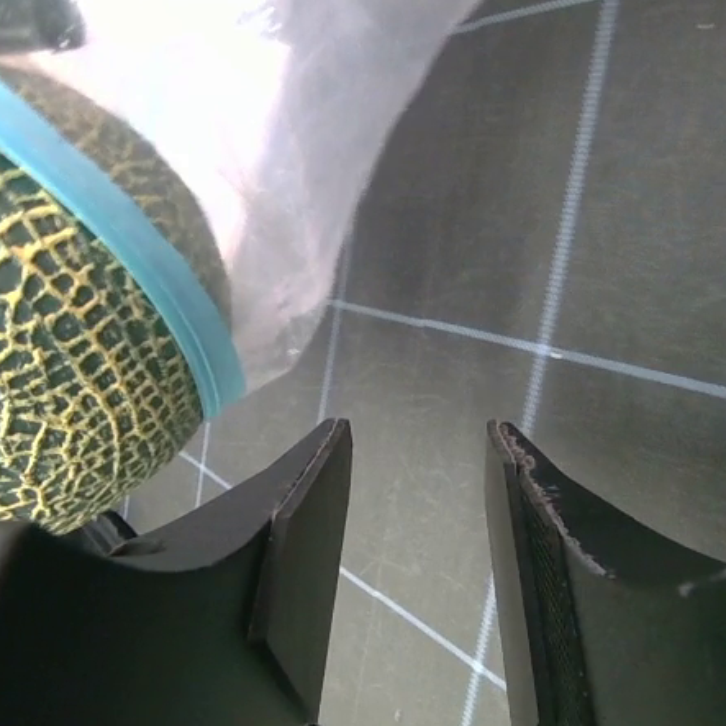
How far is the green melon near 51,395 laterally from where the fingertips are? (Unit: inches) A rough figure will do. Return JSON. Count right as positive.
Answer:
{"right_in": -3}
